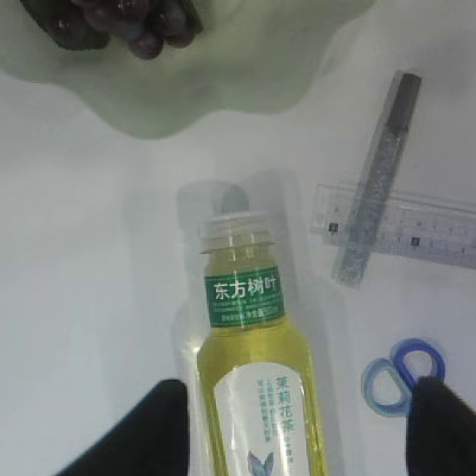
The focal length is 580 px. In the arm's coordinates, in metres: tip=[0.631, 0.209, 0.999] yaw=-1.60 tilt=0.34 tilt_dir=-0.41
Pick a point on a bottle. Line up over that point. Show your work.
Bottle: at (254, 359)
Where the gripper would land: (247, 310)
Error right in the picture ≈ 0.004 m
Error up in the picture ≈ -0.023 m
Picture right, in the arm's axes = (cos(yaw), sin(yaw)) = (cos(-1.60), sin(-1.60)) = (-0.029, -1.000)
Picture up, in the arm's axes = (-sin(yaw), cos(yaw)) = (1.000, -0.029)
Move = error right * picture right + error up * picture up = 0.004 * (-0.029, -1.000) + (-0.023) * (1.000, -0.029) = (-0.023, -0.003) m
Goal = tip + move = (0.631, 0.209) + (-0.023, -0.003) = (0.608, 0.206) m
Length of the move = sqrt((-0.023)^2 + (-0.003)^2) = 0.023 m
Lined up to begin with (within 0.02 m)? 0.023 >= 0.02, so no
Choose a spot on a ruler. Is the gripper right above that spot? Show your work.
Ruler: at (449, 232)
Where the gripper would land: (247, 310)
Error right in the picture ≈ 0.127 m
Error up in the picture ≈ 0.042 m
Picture right, in the arm's axes = (cos(yaw), sin(yaw)) = (cos(-1.60), sin(-1.60)) = (-0.029, -1.000)
Picture up, in the arm's axes = (-sin(yaw), cos(yaw)) = (1.000, -0.029)
Move = error right * picture right + error up * picture up = 0.127 * (-0.029, -1.000) + 0.042 * (1.000, -0.029) = (0.038, -0.128) m
Goal = tip + move = (0.631, 0.209) + (0.038, -0.128) = (0.669, 0.081) m
Length of the move = sqrt(0.038^2 + (-0.128)^2) = 0.134 m
Lined up (within 0.02 m)? 0.134 >= 0.02, so no
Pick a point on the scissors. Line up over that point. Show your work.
Scissors: at (397, 367)
Where the gripper would land: (247, 310)
Error right in the picture ≈ 0.094 m
Error up in the picture ≈ -0.041 m
Picture right, in the arm's axes = (cos(yaw), sin(yaw)) = (cos(-1.60), sin(-1.60)) = (-0.029, -1.000)
Picture up, in the arm's axes = (-sin(yaw), cos(yaw)) = (1.000, -0.029)
Move = error right * picture right + error up * picture up = 0.094 * (-0.029, -1.000) + (-0.041) * (1.000, -0.029) = (-0.044, -0.093) m
Goal = tip + move = (0.631, 0.209) + (-0.044, -0.093) = (0.587, 0.116) m
Length of the move = sqrt((-0.044)^2 + (-0.093)^2) = 0.103 m
Lined up to begin with (within 0.02 m)? 0.103 >= 0.02, so no
